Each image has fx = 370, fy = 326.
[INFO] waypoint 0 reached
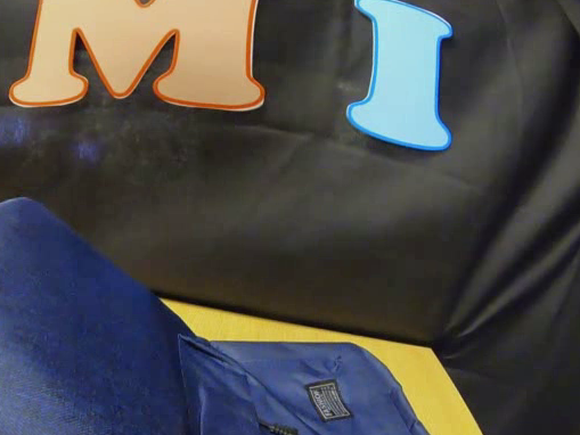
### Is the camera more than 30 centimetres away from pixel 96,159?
yes

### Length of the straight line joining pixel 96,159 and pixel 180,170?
12.5 centimetres

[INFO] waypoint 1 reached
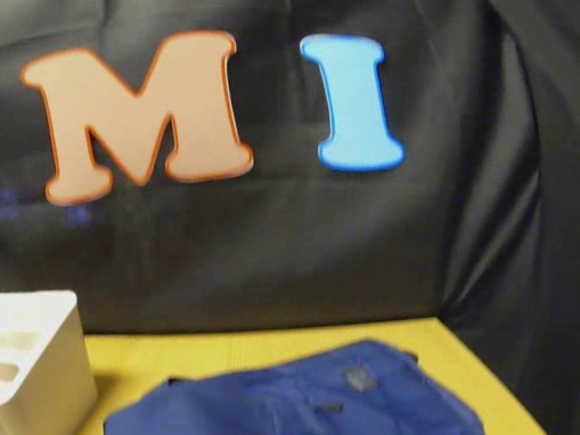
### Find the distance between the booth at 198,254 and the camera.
60.3 centimetres

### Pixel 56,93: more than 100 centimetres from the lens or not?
no

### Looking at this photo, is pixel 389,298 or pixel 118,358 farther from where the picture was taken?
pixel 389,298

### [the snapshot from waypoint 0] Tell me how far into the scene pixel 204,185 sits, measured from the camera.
48.9 centimetres

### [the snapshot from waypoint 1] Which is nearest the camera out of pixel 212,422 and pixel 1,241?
pixel 212,422

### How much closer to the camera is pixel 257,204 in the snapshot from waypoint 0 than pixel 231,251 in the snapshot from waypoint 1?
11.4 centimetres

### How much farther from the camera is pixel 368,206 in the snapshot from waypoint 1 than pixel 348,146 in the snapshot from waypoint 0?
15.1 centimetres

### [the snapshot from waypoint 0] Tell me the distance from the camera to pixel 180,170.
48.1 centimetres

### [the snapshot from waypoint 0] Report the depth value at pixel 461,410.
39.3 centimetres

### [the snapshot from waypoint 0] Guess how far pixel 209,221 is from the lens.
49.8 centimetres

